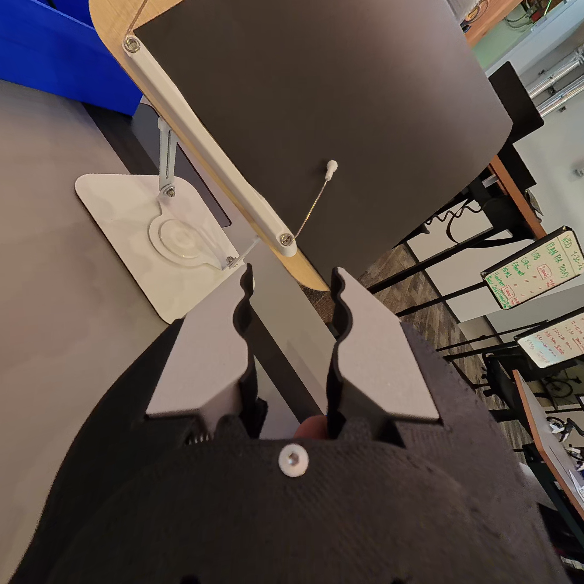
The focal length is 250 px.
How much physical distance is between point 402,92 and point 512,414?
2359 millimetres

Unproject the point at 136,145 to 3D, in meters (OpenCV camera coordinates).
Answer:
(-0.240, -0.226, 0.378)

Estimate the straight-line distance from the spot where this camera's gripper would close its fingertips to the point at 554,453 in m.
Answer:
2.40

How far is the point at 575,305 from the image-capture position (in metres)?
3.58

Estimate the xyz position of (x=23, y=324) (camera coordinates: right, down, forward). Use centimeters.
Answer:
(-23.3, 2.8, 21.3)

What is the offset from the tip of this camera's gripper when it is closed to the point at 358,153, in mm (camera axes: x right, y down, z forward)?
(66, -125, 94)

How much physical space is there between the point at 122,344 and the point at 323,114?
30.7 cm

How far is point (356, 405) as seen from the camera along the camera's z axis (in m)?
0.07

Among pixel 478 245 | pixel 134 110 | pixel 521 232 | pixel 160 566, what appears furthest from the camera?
pixel 478 245

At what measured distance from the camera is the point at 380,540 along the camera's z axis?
0.04 metres

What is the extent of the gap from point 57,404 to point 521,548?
29.2cm

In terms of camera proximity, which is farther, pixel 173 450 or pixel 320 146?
pixel 320 146

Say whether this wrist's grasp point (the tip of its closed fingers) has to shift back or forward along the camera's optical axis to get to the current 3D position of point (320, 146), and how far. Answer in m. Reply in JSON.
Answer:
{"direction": "forward", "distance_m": 0.086}

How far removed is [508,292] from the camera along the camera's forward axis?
107.7 centimetres

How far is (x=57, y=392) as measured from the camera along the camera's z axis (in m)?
0.21

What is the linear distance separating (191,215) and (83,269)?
169 millimetres

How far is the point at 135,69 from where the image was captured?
0.660ft

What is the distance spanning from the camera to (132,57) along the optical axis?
0.19 meters

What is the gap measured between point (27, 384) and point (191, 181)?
35.1cm

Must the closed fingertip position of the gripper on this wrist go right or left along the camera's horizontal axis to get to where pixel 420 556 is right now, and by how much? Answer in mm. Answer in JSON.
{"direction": "right", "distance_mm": 20}

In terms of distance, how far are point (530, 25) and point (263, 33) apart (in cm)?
419.4

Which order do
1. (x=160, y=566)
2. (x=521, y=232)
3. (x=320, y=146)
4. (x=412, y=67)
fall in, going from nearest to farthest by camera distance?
1. (x=160, y=566)
2. (x=320, y=146)
3. (x=412, y=67)
4. (x=521, y=232)

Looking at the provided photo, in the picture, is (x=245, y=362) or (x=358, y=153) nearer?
(x=245, y=362)

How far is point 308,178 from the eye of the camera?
23.7cm

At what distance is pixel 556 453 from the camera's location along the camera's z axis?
1575mm

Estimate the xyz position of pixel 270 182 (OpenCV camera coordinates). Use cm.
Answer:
(-2.0, -10.2, 23.0)

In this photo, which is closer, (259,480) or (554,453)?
(259,480)
